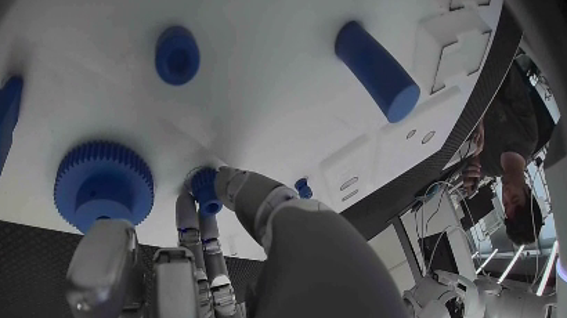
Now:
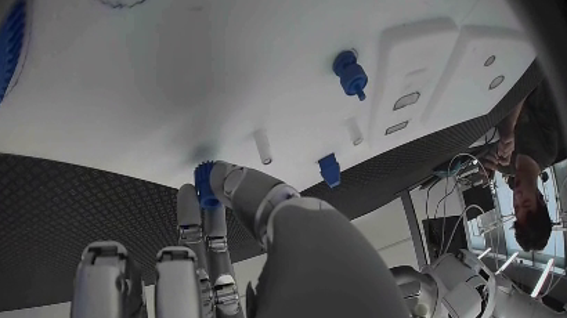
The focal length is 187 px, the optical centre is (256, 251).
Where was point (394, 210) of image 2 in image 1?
[388, 237]
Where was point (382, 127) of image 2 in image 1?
[340, 197]
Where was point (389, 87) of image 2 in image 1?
[334, 181]
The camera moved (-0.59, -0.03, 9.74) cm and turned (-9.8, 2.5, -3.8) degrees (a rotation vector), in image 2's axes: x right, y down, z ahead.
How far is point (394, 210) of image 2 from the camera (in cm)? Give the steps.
In image 1: (388, 237)
Lens distortion: too large to triangulate
Depth: about 110.2 cm
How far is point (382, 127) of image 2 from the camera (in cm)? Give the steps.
In image 1: (340, 197)
Lens distortion: too large to triangulate
Depth: about 13.9 cm
